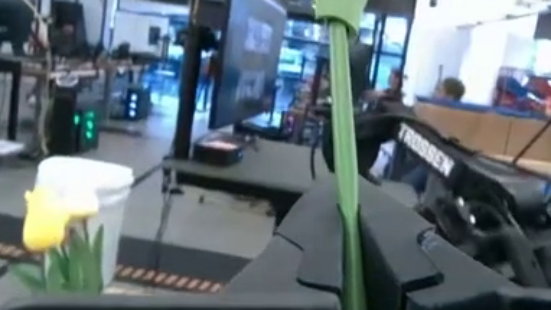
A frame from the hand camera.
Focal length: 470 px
Please compare the spot at (260,20) and the spot at (18,137) and say which is nearer to the camera.
Options: the spot at (260,20) | the spot at (18,137)
the spot at (260,20)
How far off is the spot at (194,111) from the spot at (508,144)?
Options: 0.80 m | 1.68 m
1.68 m
What's the distance from my viewpoint to the spot at (508,144)?
Options: 0.82 m | 1.38 m | 2.32 m | 3.89 m
2.32 m
